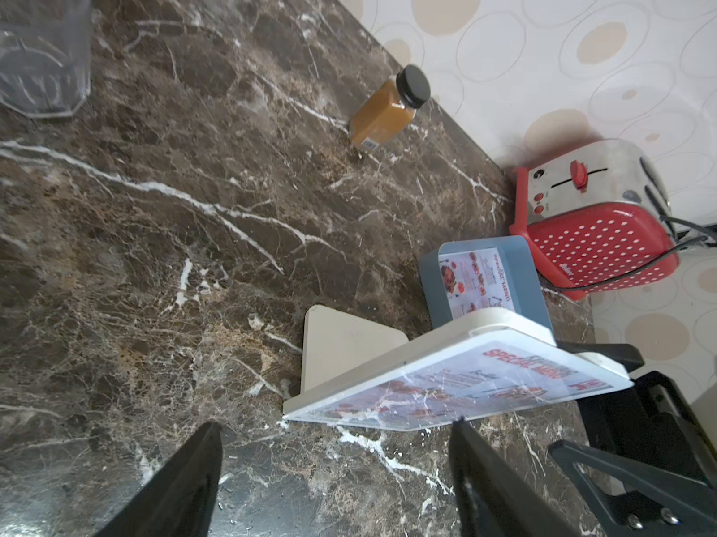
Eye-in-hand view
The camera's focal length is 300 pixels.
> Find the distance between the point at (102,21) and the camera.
249 millimeters
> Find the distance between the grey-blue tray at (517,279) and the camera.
584 millimeters
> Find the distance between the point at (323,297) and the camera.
332 millimeters
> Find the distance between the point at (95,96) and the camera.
234 millimeters
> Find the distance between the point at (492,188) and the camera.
633 millimeters
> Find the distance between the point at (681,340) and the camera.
723 millimeters
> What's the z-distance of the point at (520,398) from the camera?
247 millimeters
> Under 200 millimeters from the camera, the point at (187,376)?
no
